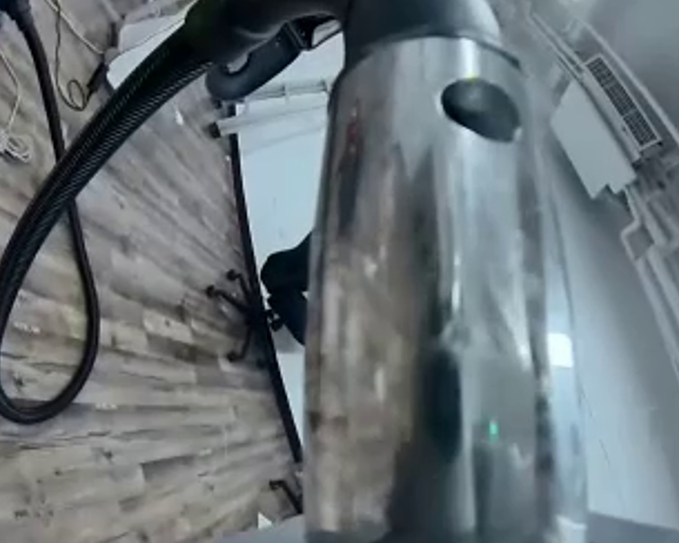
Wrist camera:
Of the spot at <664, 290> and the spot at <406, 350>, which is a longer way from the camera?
The spot at <664, 290>
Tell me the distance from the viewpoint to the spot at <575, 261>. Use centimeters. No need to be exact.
228 centimetres
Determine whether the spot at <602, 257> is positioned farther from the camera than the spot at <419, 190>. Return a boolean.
True
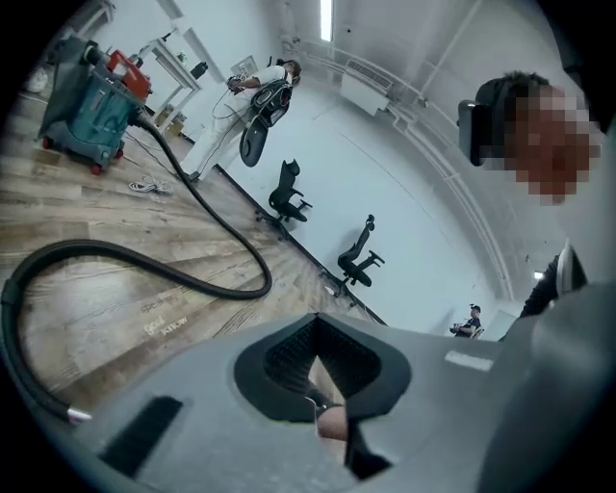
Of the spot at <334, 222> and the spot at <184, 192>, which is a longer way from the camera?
The spot at <334, 222>
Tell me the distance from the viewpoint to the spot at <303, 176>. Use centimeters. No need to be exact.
245 centimetres
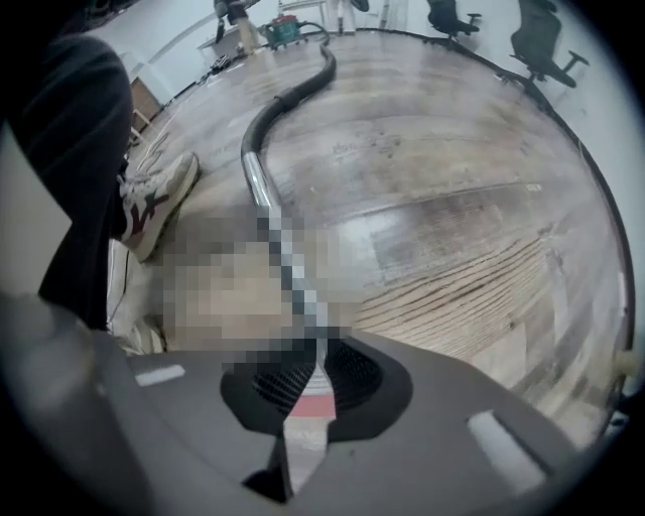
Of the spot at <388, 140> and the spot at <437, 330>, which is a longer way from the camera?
The spot at <388, 140>
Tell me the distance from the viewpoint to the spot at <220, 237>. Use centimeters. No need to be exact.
22 centimetres
